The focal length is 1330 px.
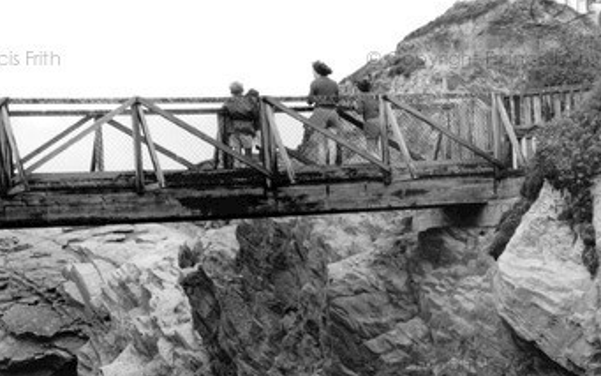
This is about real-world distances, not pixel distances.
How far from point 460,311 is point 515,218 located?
2.47 meters

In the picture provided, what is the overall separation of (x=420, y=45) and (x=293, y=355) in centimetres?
851

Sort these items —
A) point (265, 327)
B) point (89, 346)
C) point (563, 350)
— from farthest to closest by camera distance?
point (89, 346)
point (265, 327)
point (563, 350)

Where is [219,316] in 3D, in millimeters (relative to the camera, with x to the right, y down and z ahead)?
(-2126, 3376, 34868)

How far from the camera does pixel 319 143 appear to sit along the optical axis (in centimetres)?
2883

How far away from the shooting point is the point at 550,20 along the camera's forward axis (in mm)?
33418

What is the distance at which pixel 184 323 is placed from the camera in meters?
41.1

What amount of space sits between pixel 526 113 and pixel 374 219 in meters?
4.41

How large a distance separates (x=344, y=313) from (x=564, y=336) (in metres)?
7.13

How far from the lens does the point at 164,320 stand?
138ft

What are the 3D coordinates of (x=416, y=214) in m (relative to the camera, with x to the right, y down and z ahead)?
(2.24, 0.51, 25.83)

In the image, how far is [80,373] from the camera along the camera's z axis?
178 feet

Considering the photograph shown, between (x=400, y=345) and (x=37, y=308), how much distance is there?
3438 centimetres

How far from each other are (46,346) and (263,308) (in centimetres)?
2590

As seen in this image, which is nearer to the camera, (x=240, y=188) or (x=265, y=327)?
(x=240, y=188)

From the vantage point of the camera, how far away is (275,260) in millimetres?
32328

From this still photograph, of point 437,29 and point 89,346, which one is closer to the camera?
point 437,29

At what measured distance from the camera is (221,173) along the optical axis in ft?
74.6

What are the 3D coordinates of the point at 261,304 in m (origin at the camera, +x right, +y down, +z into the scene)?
(-0.96, 2.89, 33.02)

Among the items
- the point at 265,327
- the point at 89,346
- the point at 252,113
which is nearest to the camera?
the point at 252,113

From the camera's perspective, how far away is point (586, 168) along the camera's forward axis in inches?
811

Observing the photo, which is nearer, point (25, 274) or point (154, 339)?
point (154, 339)

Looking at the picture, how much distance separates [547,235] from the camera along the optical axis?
21021 mm
